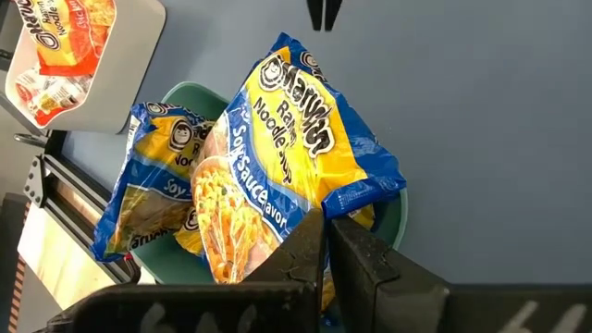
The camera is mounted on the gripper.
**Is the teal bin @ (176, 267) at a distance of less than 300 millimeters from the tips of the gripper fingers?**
Yes.

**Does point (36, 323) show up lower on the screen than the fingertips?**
Yes.

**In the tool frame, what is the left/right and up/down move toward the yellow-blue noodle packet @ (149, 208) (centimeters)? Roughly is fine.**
11 centimeters to the left; 4 centimeters down.

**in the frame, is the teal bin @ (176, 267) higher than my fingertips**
No.

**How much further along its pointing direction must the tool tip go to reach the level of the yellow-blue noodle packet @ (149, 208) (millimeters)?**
81 millimeters.

